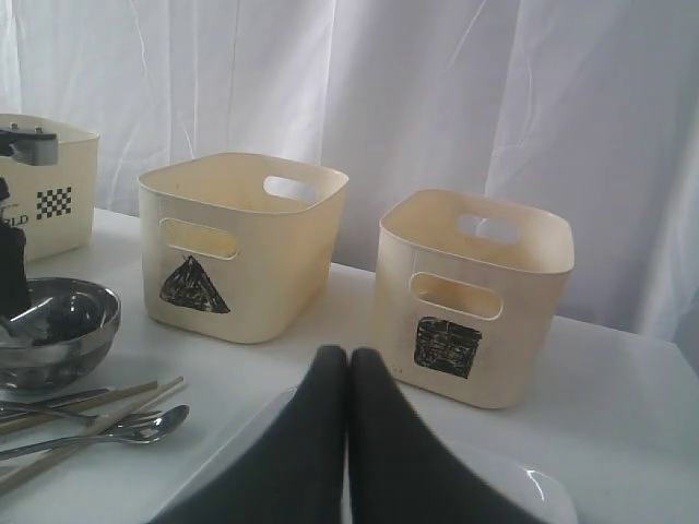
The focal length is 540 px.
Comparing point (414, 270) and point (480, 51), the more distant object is point (480, 51).
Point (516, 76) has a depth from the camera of 0.702 m.
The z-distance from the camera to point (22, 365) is 0.413 m.
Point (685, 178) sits 0.696 m from the camera.
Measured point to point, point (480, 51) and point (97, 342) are 0.562 m apart.
